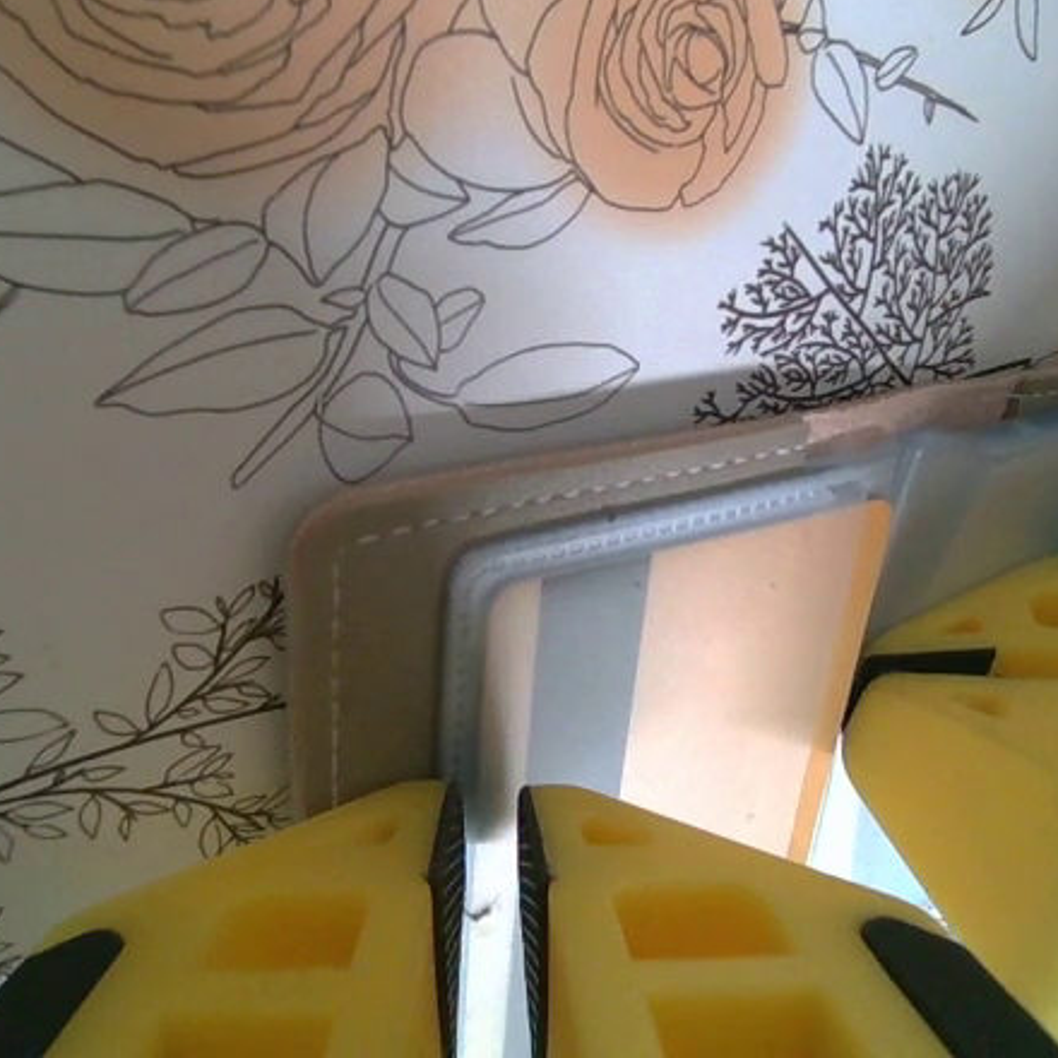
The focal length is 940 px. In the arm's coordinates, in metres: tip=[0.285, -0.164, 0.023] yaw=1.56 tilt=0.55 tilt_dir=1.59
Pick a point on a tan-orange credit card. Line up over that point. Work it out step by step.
Tan-orange credit card: pixel (744, 650)
Where the gripper would land: (477, 806)
Gap right in the image ≈ 0.035 m
Gap up in the image ≈ 0.007 m
Image right, in the arm's axes = (cos(yaw), sin(yaw)) = (cos(1.56), sin(1.56)) = (0.011, 1.000)
Image up, in the arm's axes = (-sin(yaw), cos(yaw)) = (-1.000, 0.011)
Move = gap right · image right + gap up · image up = 0.035 · (0.011, 1.000) + 0.007 · (-1.000, 0.011) = (-0.007, 0.035) m
Goal = tip + move = (0.285, -0.164) + (-0.007, 0.035) = (0.278, -0.129) m
Length of the move = √((-0.007)² + 0.035²) = 0.036 m
Lined up before moving (within 0.02 m)? 0.036 ≥ 0.02, so no
